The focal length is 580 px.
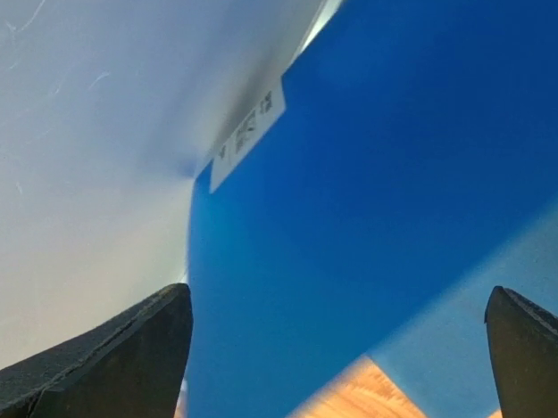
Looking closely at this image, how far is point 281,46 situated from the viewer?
1.263 ft

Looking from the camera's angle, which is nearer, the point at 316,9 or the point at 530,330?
the point at 530,330

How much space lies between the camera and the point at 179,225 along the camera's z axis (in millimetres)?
431

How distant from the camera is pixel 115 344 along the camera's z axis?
4.08 inches

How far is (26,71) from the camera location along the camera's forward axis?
0.713 ft

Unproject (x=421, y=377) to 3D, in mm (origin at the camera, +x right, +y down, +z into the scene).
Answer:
(97, 115, 382)

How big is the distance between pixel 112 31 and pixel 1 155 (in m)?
0.07

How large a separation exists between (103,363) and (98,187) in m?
0.22

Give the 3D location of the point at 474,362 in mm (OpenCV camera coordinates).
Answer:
(129, 101, 366)

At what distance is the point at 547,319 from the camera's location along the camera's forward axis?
0.364ft

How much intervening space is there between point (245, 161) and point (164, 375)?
0.805 ft

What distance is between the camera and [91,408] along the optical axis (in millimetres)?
93

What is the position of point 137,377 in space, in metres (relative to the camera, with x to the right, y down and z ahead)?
(-0.026, 0.032, 0.112)

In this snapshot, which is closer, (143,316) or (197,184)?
(143,316)

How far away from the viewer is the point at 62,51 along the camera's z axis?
226mm

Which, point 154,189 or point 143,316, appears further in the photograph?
point 154,189

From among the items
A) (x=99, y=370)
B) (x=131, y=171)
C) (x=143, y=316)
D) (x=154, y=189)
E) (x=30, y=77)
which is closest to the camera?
(x=99, y=370)

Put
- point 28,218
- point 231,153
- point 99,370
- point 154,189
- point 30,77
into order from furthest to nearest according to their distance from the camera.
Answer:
1. point 231,153
2. point 154,189
3. point 28,218
4. point 30,77
5. point 99,370

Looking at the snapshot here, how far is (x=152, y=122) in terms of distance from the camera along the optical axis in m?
0.31

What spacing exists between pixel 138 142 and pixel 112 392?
227 mm

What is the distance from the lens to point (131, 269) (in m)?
0.40

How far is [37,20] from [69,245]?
5.47 inches
